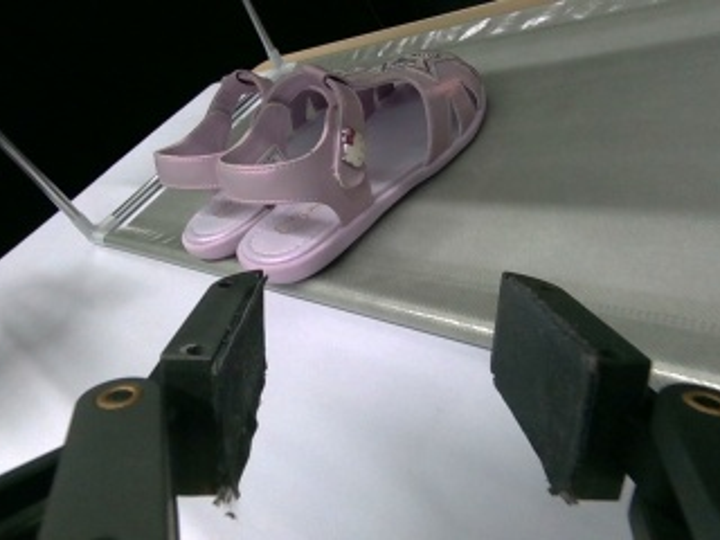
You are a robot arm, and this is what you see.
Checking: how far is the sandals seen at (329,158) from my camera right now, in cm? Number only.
19.8

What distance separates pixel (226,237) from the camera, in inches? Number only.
10.4

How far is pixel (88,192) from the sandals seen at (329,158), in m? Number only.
0.452

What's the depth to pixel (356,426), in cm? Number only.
16.8

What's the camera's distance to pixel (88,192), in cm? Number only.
53.8

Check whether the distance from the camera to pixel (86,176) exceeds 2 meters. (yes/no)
No

